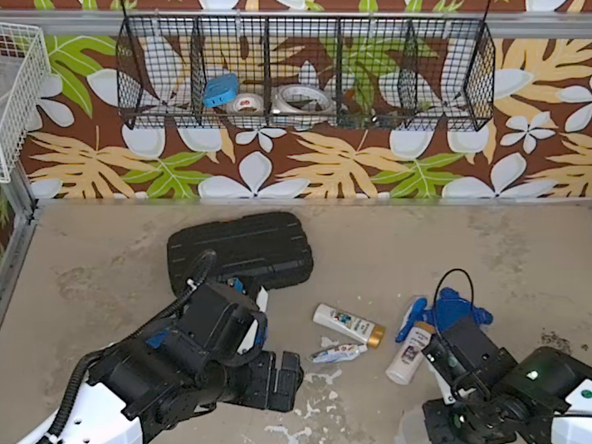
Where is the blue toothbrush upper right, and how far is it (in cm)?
(418, 313), 105.6 cm
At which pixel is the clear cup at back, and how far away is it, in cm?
(387, 246), 114.9 cm
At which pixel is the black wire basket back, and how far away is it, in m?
(364, 62), 0.993 m
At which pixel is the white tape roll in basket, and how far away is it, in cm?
(298, 95), 100.3 cm
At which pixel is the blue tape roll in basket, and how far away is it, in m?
(222, 89), 0.978 m
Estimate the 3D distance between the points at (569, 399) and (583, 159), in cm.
79.7
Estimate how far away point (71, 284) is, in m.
1.108
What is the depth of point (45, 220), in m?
1.213
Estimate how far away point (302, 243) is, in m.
1.101
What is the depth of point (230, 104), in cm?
96.4
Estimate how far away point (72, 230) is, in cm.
119.5
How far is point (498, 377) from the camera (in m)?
0.624
